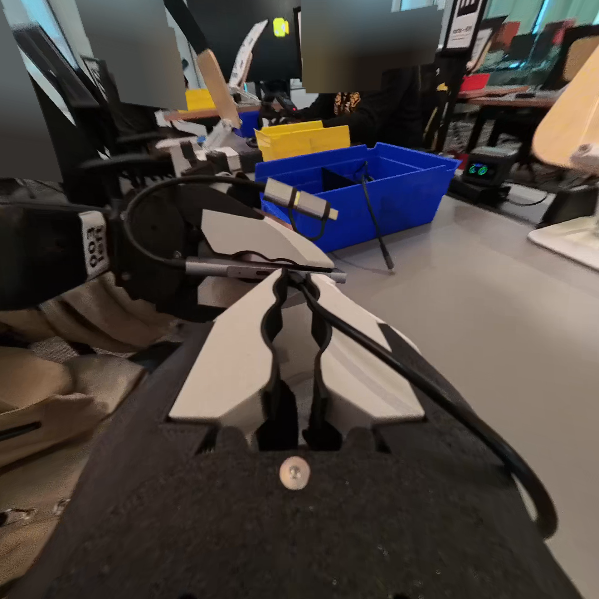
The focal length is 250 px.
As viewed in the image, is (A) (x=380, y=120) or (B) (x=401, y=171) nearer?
(B) (x=401, y=171)

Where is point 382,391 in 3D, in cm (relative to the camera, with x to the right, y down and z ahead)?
(2.3, 2.5, 7.0)

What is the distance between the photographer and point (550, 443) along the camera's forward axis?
0.189 metres

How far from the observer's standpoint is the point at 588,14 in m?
4.065

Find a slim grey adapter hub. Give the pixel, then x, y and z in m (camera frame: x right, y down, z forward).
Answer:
[226,269], at (-0.043, -0.018, 0.149)

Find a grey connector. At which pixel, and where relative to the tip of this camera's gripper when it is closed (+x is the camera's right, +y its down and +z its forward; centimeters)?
(298, 201), offset (0.0, -5.3, 2.3)

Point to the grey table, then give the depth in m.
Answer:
(486, 324), 0.280 m

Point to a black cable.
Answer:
(403, 368)

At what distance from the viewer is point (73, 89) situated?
1.279 metres

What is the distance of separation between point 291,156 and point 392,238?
593mm

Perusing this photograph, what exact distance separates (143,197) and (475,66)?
151.45 inches

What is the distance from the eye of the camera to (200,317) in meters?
0.181

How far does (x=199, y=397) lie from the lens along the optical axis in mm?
68

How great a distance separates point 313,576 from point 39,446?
275mm

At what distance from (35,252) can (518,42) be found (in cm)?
741.4

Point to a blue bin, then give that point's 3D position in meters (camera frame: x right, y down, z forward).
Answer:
[356,194], at (0.080, -0.148, 0.353)

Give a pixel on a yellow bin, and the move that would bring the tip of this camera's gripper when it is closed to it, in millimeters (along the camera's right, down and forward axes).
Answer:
(301, 139), offset (7, -512, 678)

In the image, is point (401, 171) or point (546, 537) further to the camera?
point (401, 171)

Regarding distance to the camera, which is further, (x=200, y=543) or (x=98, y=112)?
(x=98, y=112)

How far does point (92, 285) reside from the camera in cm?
24.1

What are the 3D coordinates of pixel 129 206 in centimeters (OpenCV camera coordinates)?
(-10.8, -5.8, 15.9)

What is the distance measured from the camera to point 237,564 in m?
0.039

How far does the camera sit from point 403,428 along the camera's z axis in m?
0.061
